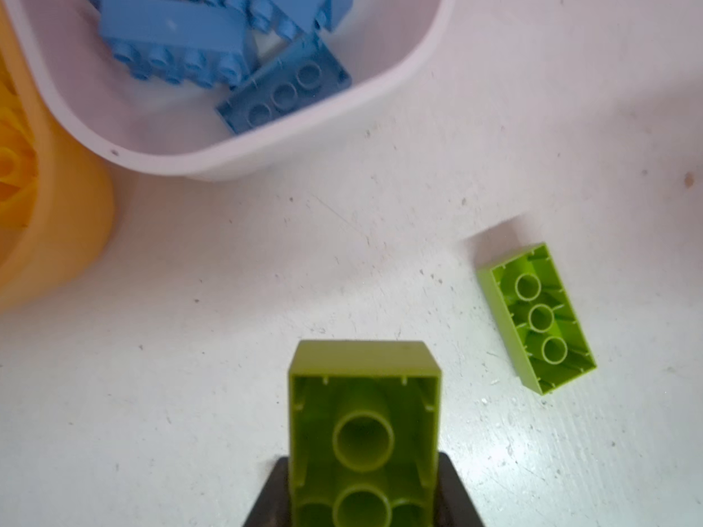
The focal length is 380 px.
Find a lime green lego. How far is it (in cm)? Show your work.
Location: (363, 387)
Endpoints: (289, 476), (436, 476)
Span in the image = 436 - 289 = 147 px
Actual span ≈ 3.1 cm
Distance = focal length · actual span / span in the image = 380 · 3.1 / 147 = 8.0 cm
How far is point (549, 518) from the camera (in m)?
0.206
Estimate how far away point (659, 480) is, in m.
0.210
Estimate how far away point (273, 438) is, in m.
0.200
